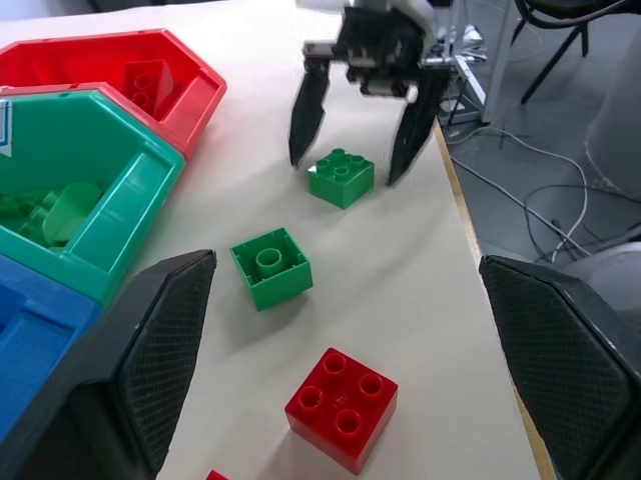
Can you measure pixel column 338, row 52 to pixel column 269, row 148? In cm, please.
Approx. 10.0 cm.

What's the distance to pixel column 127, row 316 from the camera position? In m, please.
Approx. 0.066 m.

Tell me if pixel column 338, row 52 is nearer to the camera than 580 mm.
Yes.

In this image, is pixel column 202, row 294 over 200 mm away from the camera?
No.

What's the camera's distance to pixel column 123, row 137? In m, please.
Approx. 0.245 m.

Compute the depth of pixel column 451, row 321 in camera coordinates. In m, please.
Approx. 0.193 m.

